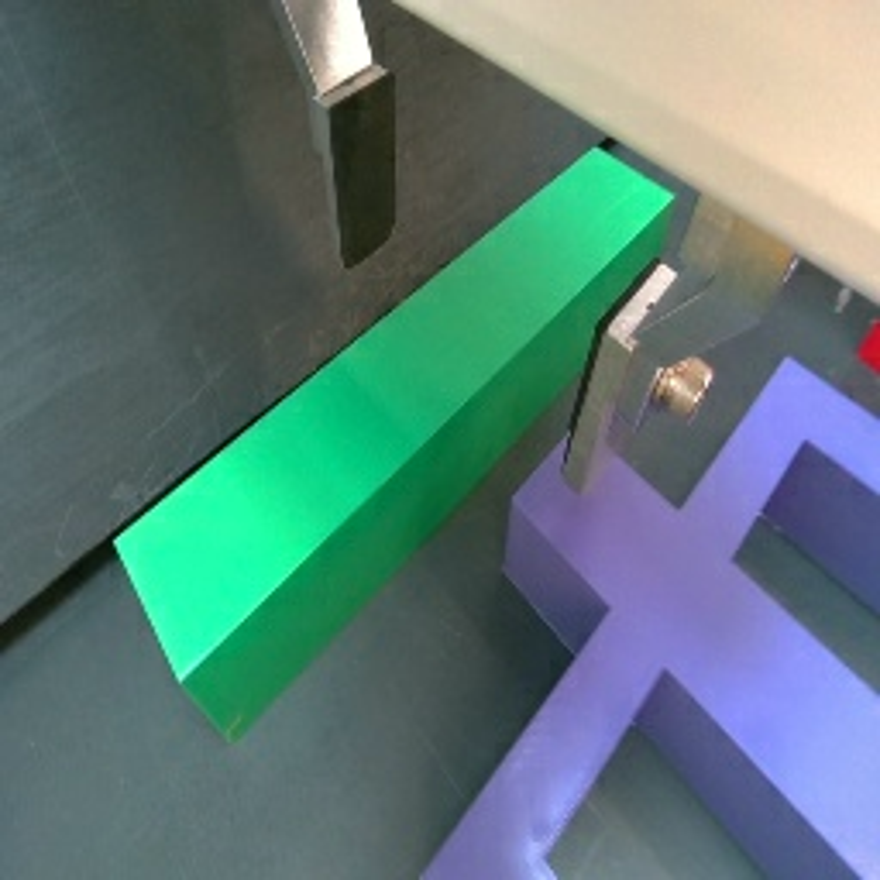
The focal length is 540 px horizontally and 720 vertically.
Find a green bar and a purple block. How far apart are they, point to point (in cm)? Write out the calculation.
Green bar: pixel (245, 572), depth ≈ 12.9 cm
Purple block: pixel (675, 641), depth ≈ 12.5 cm
Difference across the image ≈ 10.2 cm
Depth difference = 12.9 - 12.5 = 0.4 cm
Distance = sqrt(difference across the image^2 + depth difference^2) = sqrt(10.2^2 + 0.4^2) = 10.2 cm
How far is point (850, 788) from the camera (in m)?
0.11
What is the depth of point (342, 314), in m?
0.20
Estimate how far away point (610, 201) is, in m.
0.20
